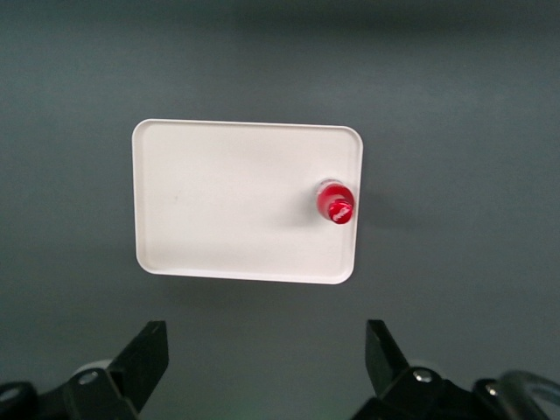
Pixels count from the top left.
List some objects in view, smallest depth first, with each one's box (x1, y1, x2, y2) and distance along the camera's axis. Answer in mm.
1. red bottle: [317, 179, 354, 224]; 435 mm
2. white tray: [132, 119, 362, 284]; 577 mm

